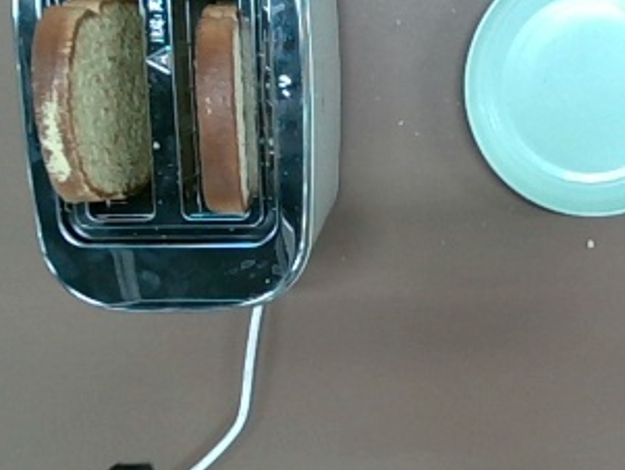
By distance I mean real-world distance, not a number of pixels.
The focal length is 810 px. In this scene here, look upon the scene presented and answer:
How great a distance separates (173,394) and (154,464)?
66 millimetres

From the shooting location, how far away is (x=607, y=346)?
0.633m

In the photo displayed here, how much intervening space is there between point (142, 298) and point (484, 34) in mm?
295

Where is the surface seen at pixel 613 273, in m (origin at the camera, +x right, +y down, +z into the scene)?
(0.240, 0.031, 0.617)

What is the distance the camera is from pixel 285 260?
460mm

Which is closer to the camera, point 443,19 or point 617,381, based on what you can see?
point 443,19

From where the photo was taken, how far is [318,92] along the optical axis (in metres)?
0.467

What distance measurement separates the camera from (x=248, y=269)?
0.461m

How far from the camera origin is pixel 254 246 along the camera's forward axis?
0.457m

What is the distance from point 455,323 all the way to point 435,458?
120 millimetres

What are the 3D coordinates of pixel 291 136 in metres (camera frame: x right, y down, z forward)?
(-0.010, -0.053, 0.439)

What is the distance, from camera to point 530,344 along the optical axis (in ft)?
2.102

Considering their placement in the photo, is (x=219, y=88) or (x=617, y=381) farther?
(x=617, y=381)

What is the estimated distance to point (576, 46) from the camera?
57.0cm

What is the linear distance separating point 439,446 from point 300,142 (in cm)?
34.2

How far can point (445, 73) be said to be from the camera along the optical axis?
594mm

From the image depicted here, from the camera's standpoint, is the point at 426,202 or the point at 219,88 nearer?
the point at 219,88
